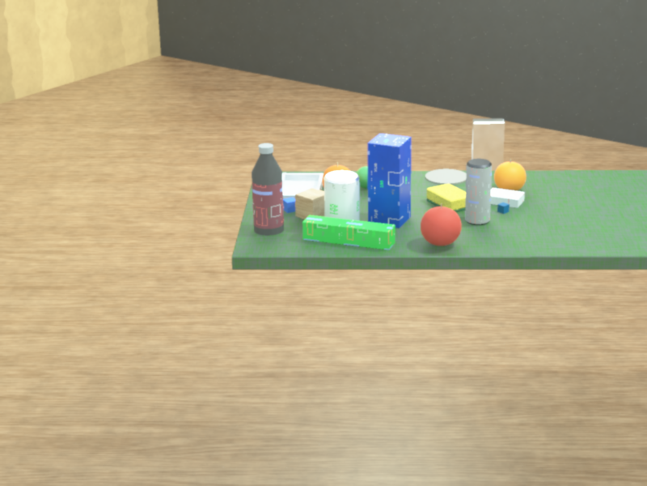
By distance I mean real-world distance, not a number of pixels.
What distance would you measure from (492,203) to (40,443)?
50.38 inches

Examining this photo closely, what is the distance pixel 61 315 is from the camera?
387.8 centimetres

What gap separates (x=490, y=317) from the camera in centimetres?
380.8

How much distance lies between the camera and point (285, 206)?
110.98 inches

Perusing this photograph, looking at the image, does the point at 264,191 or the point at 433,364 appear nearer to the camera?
the point at 264,191

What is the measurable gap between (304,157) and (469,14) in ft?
3.31

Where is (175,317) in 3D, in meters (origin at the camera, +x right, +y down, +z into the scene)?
(-0.441, 0.224, 3.848)

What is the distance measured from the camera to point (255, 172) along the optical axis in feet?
8.73

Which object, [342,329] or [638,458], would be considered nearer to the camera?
[638,458]

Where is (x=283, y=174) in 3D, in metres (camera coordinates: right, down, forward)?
(-0.093, -0.159, 2.991)

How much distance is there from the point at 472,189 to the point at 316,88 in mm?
3493

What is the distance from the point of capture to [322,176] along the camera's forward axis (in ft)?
9.54

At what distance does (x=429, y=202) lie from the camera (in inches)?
112.47

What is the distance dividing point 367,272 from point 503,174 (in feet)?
4.27

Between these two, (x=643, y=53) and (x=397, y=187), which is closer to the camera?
(x=397, y=187)

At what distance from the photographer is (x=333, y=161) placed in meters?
5.14

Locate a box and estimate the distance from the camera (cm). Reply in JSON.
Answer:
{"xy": [389, 179], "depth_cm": 268.9}

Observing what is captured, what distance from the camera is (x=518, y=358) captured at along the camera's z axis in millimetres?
3570

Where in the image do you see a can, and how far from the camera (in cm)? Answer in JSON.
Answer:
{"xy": [342, 195], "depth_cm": 268.4}
